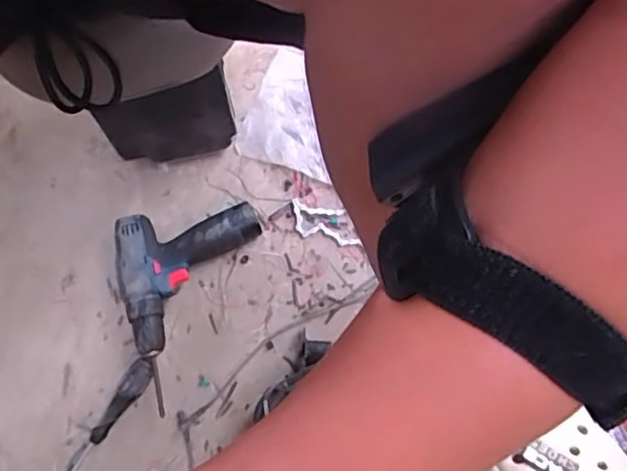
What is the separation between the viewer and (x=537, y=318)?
15.7cm

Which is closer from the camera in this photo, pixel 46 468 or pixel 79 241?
pixel 46 468

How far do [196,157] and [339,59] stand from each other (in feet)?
2.136

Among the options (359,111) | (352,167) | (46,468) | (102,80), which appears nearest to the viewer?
(359,111)

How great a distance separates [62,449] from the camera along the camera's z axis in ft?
2.454

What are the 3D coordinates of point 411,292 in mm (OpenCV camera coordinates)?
(28, 17, 180)

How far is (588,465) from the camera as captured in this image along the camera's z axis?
16.23 inches

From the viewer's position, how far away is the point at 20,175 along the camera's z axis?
86.0 cm

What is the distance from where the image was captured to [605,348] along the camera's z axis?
6.16 inches

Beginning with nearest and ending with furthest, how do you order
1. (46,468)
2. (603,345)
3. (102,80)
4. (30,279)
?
(603,345) < (102,80) < (46,468) < (30,279)

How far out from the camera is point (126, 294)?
76.1cm

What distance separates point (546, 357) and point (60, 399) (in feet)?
2.429

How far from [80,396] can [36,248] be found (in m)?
0.210

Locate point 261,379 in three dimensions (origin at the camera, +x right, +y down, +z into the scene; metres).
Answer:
(-0.065, 0.182, 0.778)

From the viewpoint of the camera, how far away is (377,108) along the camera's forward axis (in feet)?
0.773

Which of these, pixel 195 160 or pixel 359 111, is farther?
pixel 195 160

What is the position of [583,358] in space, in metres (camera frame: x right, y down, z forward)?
(0.068, 0.031, 0.157)

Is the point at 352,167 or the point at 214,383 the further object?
the point at 214,383

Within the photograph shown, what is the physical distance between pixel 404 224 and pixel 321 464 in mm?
75

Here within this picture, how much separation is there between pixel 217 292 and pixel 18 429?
29.9 centimetres

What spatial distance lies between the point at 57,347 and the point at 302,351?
0.318 meters

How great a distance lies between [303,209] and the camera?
2.768 ft

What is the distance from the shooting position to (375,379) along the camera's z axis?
6.92 inches
